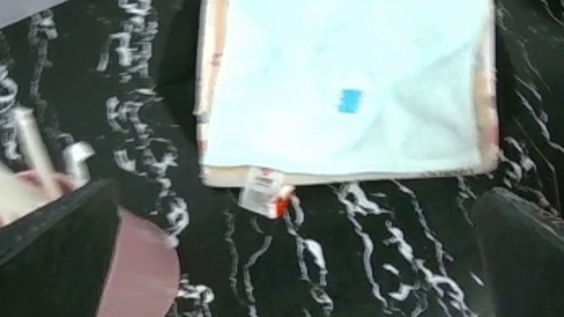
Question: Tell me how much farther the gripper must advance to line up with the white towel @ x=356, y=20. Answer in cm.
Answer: 34.5

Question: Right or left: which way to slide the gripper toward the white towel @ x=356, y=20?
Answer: right

